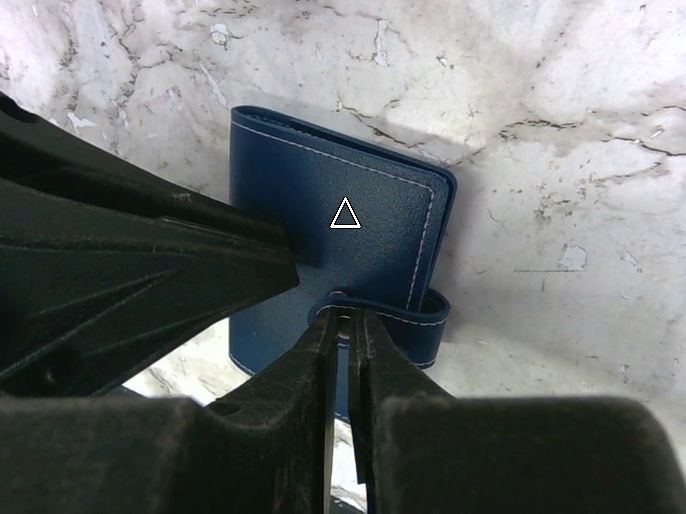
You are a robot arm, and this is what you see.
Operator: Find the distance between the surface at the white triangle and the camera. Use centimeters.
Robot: About 14.3 centimetres.
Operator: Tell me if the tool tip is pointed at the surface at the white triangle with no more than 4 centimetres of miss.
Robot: Yes.
